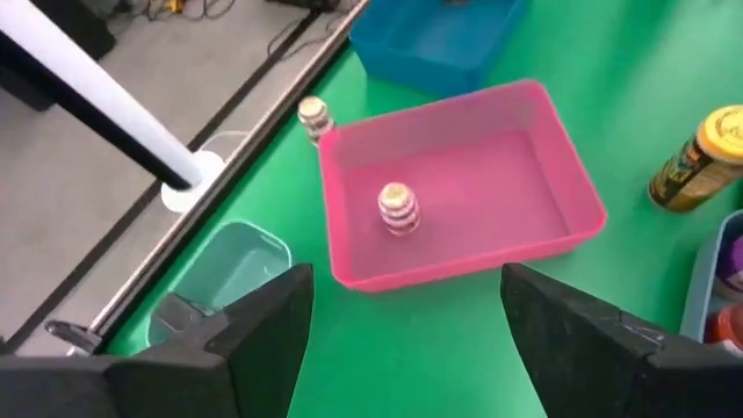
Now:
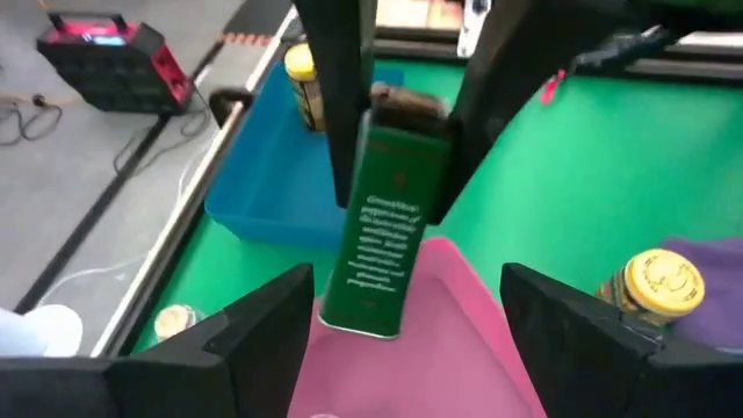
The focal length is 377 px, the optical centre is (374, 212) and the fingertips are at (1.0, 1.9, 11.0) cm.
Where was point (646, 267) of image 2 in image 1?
[720, 118]
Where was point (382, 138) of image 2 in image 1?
out of view
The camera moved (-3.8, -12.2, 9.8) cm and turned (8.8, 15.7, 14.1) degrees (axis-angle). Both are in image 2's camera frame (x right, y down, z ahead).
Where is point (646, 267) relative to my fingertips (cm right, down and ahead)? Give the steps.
Match in image 1: (720, 118)
Lens distortion: small
Corrected for the turn = (720, 118) rotated by (-8.8, -15.7, -14.1) degrees = (539, 134)
Shift in y = 134 − 267 = -133 px
Pixels from centre = 134 − 212 = -78 px
Depth = (focal length × move down − pixels from centre × move ahead) ÷ shift = (377 × (-12.2) − (-78) × 9.8) ÷ (-133) = (-4599.4 − (-764.4)) ÷ (-133) = -3835 ÷ (-133) = 28.8 cm
Right of the camera ≈ 21.0 cm
Down from the camera ≈ 4.3 cm
From the fingertips = (right, down, depth) − fingertips = (21.0, 4.3, 28.8) − (1.0, 1.9, 11.0) = (20.0, 2.4, 17.8) cm
Between the fingers? no
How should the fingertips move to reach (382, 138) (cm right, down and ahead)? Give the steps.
Match in image 1: out of view, so can't triangulate
Estimated depth ≈ 10.7 cm
Right of the camera = (x − centre x) × depth ÷ focal length = (382 − 374) × 10.7 ÷ 377 = 0.2 cm
Down from the camera = (y − centre y) × depth ÷ focal length = (138 − 212) × 10.7 ÷ 377 = -2.1 cm
From the fingertips = (right, down, depth) − fingertips = (0.2, -2.1, 10.7) − (1.0, 1.9, 11.0) = (-0.8, -4.0, -0.3) cm
Between the fingers? no
